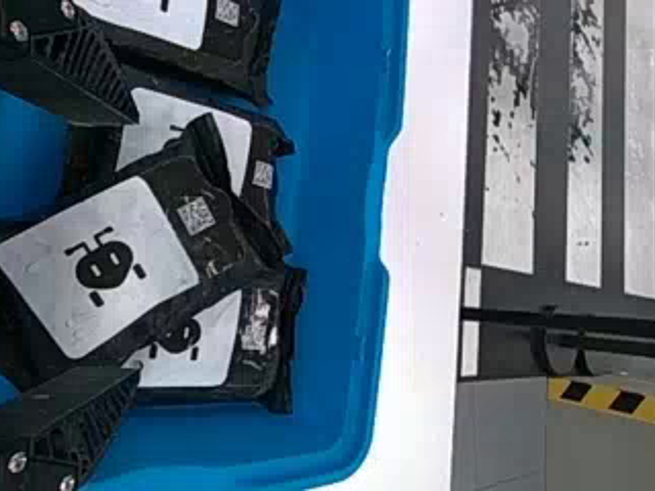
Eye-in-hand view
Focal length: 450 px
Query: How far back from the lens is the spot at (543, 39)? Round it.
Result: Roughly 222 cm.
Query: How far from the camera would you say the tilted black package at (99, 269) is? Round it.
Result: Roughly 18 cm.
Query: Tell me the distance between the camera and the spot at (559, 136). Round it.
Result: Roughly 228 cm.
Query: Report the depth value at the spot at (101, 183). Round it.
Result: Roughly 18 cm.
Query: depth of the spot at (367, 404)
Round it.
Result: Roughly 25 cm.
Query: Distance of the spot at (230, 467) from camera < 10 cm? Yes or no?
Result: No.
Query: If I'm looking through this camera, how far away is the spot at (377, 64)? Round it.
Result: Roughly 28 cm.
